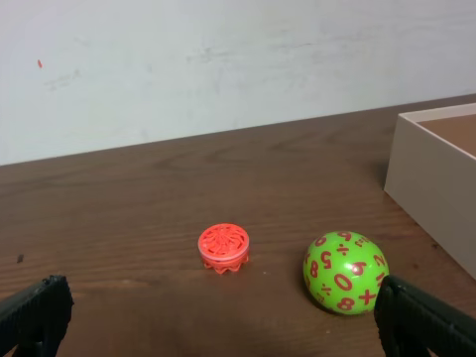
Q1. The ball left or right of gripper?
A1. right

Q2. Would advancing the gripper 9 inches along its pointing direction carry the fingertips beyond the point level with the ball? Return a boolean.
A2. True

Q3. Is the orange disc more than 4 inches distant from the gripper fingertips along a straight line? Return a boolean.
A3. True

